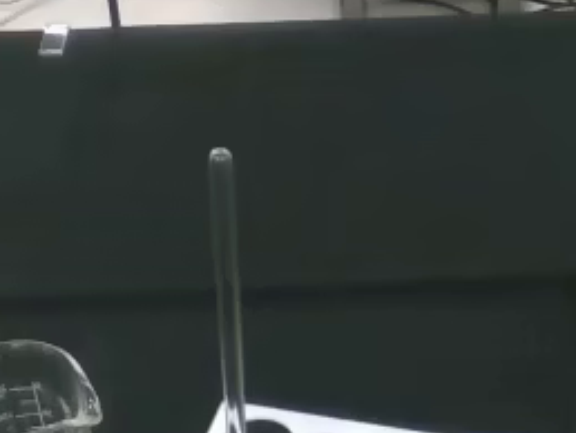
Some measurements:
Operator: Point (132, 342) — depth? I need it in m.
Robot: ~0.774 m.
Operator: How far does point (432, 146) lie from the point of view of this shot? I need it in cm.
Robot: ~92.6 cm.
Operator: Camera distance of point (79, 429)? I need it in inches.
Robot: ~23.2 in.
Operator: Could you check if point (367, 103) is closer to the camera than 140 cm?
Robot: Yes.
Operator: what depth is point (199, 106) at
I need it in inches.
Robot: ~38.6 in.
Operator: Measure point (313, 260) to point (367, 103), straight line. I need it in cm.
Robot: ~18.6 cm.
